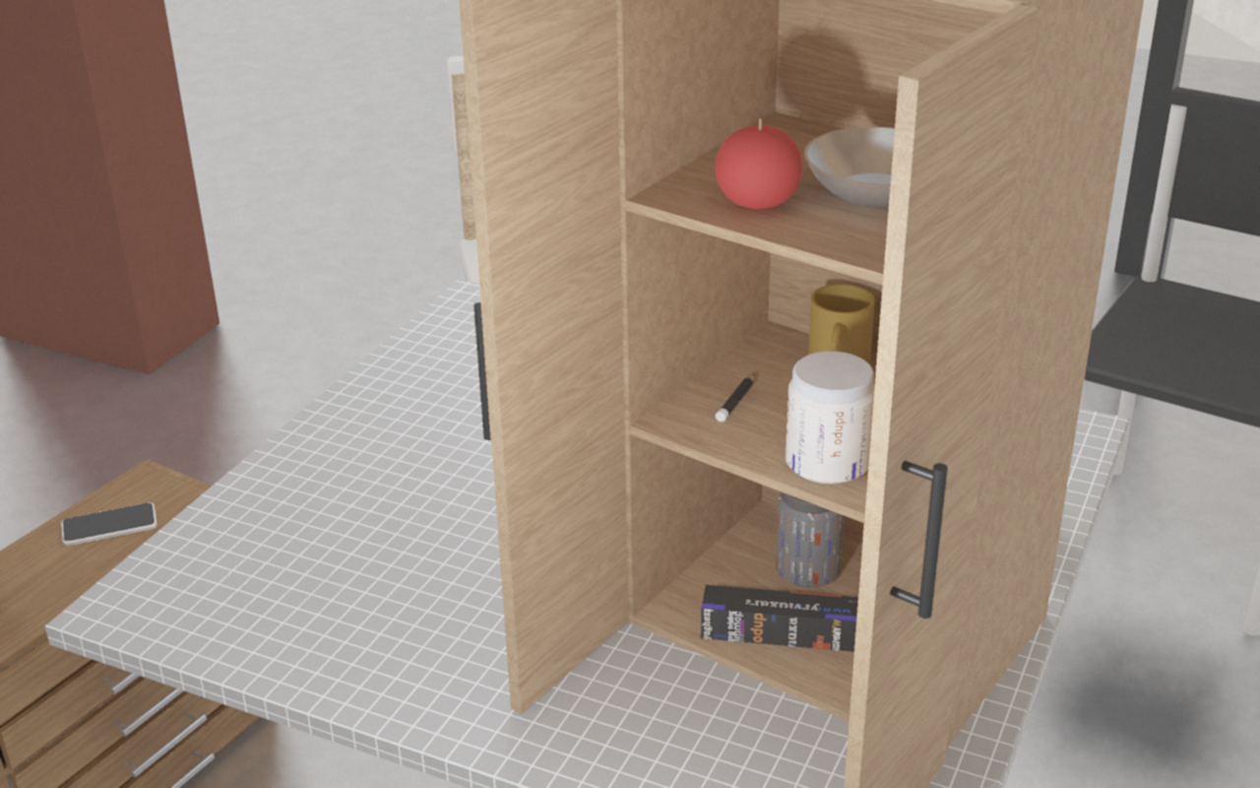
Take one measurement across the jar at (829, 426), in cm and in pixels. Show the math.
Physical size ≈ 12.3 cm
Edge pixels: (827, 483), (833, 351)
Size in pixels = √((833 − 827)² + (483 − 351)²) = 132 px
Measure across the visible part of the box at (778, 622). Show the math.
Physical size ≈ 5.5 cm
Edge pixels: (776, 644), (781, 591)
Size in pixels = √((781 − 776)² + (644 − 591)²) = 53 px
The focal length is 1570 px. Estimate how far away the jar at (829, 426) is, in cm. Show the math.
Distance from the camera = focal length × physical size / size in pixels = 1570 × 12.3 / 132 = 146.3 cm
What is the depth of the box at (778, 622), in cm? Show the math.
Distance from the camera = focal length × physical size / size in pixels = 1570 × 5.5 / 53 = 162.9 cm
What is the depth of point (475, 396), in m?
2.11
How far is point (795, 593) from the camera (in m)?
1.66
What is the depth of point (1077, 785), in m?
2.57
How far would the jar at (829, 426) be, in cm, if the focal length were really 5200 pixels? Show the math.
Distance from the camera = focal length × physical size / size in pixels = 5200 × 12.3 / 132 = 484.5 cm
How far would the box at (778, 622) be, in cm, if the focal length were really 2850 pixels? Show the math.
Distance from the camera = focal length × physical size / size in pixels = 2850 × 5.5 / 53 = 295.8 cm
